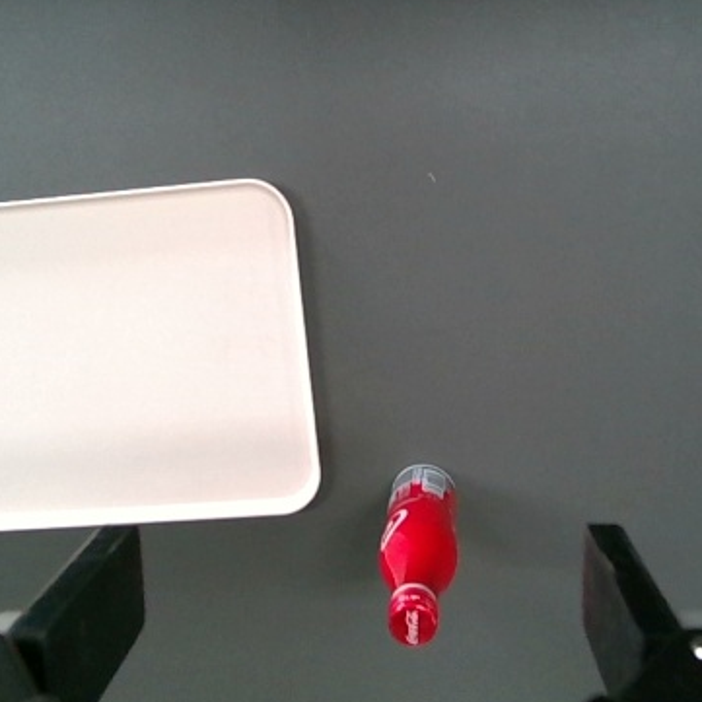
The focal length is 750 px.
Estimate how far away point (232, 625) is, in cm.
62.1
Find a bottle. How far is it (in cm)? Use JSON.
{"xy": [421, 541], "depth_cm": 47.6}
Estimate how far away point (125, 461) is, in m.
0.612
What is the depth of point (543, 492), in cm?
59.9
